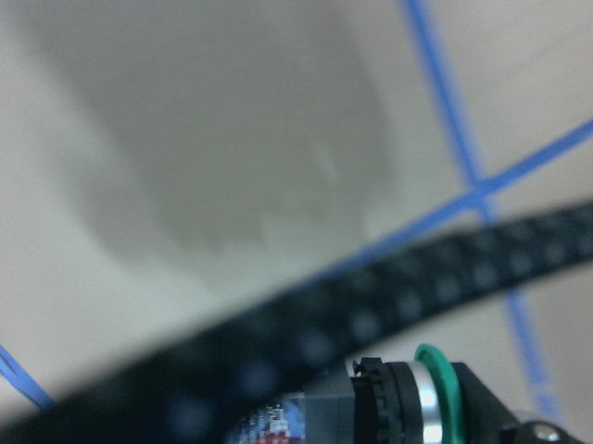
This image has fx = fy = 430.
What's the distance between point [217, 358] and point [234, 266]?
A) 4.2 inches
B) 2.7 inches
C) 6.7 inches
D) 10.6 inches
B
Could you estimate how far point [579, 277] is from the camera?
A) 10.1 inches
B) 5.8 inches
A
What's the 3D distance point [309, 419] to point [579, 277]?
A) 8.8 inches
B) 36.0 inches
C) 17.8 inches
A
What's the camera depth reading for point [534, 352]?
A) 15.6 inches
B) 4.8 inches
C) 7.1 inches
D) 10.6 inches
D
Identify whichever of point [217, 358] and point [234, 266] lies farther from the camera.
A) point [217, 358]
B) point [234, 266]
B
